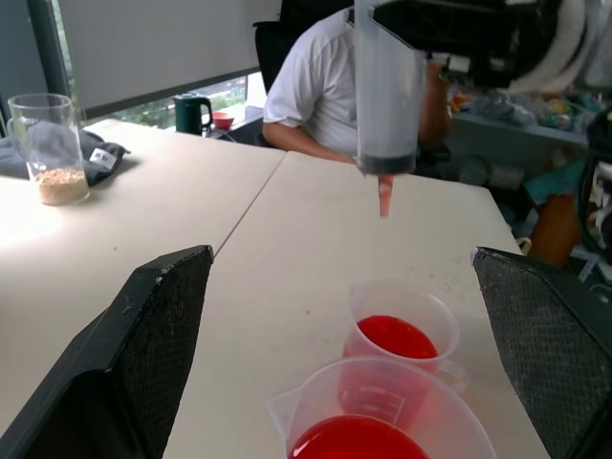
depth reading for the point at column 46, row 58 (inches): 34.6
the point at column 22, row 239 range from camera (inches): 16.1
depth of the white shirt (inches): 37.7
